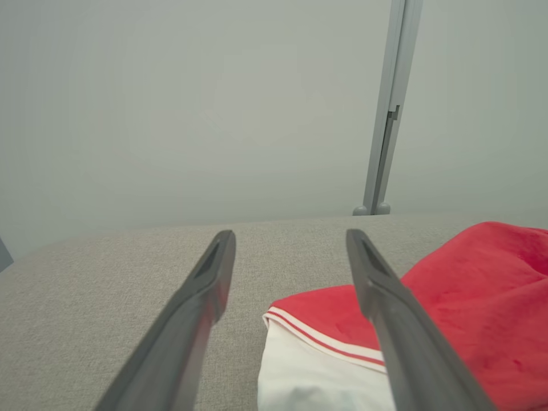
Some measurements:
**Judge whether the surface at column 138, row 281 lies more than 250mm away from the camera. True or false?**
True.

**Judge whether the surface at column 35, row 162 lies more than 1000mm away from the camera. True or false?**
False.

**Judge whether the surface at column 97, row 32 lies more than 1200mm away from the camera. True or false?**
False.

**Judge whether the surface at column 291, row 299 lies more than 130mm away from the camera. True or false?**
True.

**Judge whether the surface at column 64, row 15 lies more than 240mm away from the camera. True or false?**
True.

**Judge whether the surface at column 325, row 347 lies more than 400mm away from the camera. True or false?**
False.

